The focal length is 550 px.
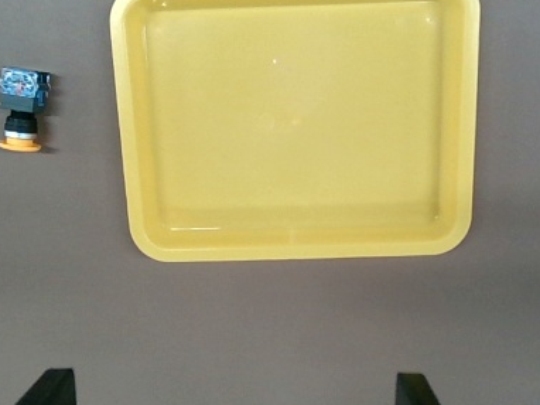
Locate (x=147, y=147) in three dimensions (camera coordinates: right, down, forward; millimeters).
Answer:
(-119, -54, 536)

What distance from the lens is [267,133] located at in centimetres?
53.6

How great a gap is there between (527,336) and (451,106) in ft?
0.861

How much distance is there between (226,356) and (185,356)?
0.045 meters

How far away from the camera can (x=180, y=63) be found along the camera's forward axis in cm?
52.1

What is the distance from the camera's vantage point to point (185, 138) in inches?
21.26

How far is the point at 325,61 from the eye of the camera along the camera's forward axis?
1.694ft

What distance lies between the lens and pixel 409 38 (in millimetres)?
508

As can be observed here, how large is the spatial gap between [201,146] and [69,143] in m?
0.134

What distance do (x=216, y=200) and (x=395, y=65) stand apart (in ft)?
0.717

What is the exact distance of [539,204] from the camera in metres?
0.543

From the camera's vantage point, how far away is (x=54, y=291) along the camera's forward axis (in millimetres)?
589

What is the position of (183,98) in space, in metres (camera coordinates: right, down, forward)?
(-0.084, -0.101, 0.530)

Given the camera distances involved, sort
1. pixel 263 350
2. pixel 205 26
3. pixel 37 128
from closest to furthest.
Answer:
pixel 205 26 < pixel 37 128 < pixel 263 350

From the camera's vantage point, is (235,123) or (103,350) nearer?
(235,123)

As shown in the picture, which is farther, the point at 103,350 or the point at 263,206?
the point at 103,350

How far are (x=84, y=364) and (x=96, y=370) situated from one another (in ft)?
0.050

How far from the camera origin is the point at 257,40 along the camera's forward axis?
0.514 meters

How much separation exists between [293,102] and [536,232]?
0.279 metres

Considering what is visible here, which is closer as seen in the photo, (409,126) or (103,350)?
(409,126)

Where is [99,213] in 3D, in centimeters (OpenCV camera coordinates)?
(-17.5, 1.0, 56.6)

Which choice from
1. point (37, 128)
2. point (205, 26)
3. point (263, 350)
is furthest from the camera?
point (263, 350)

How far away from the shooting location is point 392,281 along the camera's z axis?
1.867 ft
